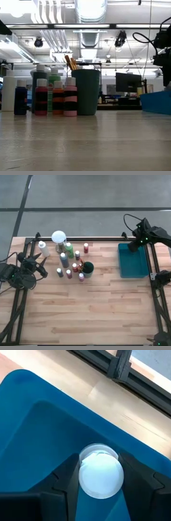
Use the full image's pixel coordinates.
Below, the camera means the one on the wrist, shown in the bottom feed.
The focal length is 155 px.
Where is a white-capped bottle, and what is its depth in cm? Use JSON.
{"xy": [99, 474], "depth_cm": 9.1}
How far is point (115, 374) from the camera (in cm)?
18.3
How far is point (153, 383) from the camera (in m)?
0.192
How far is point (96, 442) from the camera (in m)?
0.207
